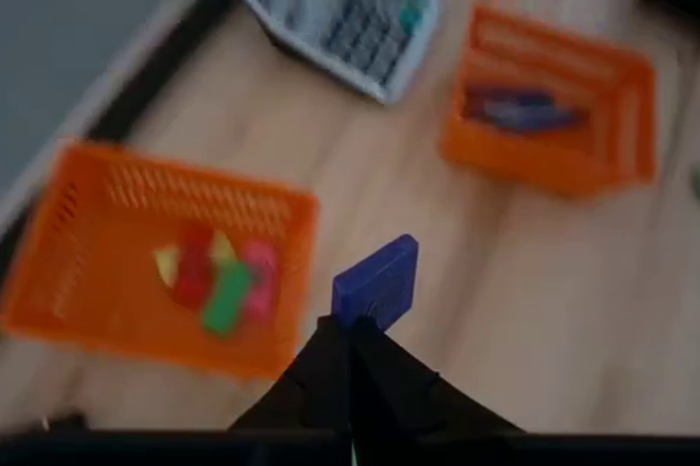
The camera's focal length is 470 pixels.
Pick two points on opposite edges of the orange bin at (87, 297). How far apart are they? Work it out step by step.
Real size: about 15.1 cm
Opposite edges: (27, 233), (305, 288)
Size in the image = sqrt((305 - 27)^2 + (288 - 233)^2) = 283 px
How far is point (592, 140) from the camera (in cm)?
38.7
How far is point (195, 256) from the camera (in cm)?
30.2
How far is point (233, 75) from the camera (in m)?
0.36
